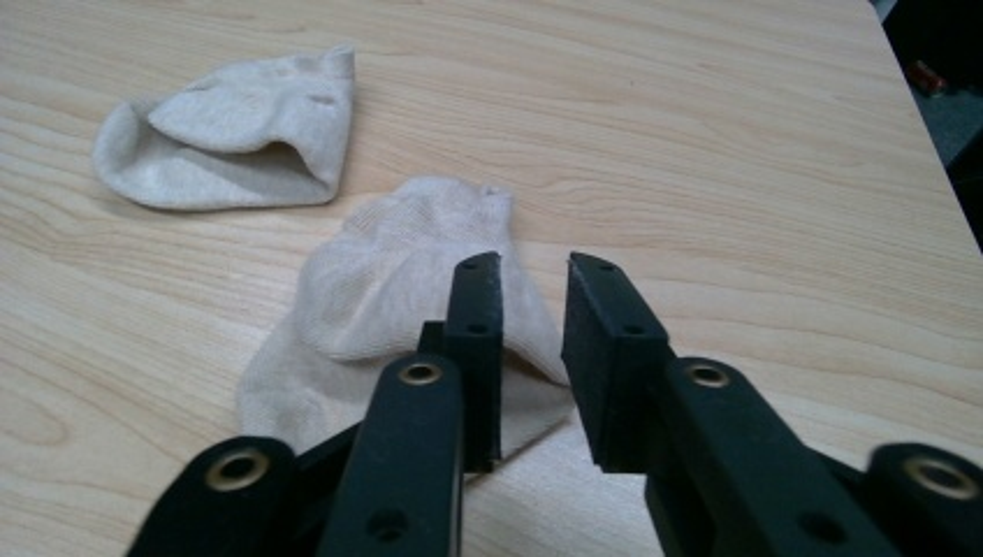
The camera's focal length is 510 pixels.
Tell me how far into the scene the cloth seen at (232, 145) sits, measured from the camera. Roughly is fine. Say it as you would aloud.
one hundred eighty-five millimetres

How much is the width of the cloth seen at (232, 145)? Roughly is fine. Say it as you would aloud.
ninety-two millimetres

